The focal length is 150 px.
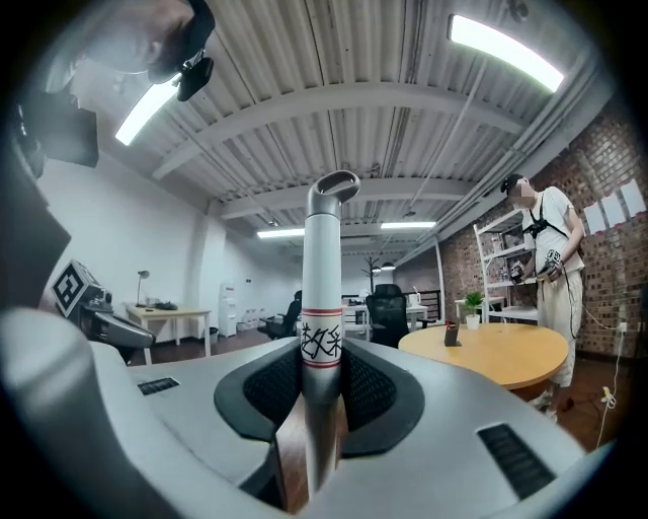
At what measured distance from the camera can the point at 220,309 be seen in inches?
174.36

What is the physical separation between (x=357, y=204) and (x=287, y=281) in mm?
6494

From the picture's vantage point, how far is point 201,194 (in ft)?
12.720

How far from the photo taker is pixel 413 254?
7.650 metres

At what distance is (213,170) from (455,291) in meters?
8.604

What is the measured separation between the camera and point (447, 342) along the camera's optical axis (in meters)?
0.917

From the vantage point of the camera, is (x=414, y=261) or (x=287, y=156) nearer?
(x=287, y=156)

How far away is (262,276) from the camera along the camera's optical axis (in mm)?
7664

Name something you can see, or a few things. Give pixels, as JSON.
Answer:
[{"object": "white broom handle", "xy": [325, 265]}, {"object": "person", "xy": [552, 253]}]

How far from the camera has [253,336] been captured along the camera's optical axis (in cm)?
479.6

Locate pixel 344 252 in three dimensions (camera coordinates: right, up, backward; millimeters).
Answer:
(1170, 289, -7950)

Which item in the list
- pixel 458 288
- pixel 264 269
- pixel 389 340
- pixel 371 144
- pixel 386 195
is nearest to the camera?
pixel 389 340

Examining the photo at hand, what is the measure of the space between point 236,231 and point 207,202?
5.724ft

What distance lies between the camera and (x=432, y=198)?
3.413 meters

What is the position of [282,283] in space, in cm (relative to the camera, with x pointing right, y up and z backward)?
(-241.0, -152.5, -921.9)

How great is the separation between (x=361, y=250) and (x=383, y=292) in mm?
5587

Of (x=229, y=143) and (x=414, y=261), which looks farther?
(x=414, y=261)

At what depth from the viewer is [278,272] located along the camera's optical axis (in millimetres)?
9000
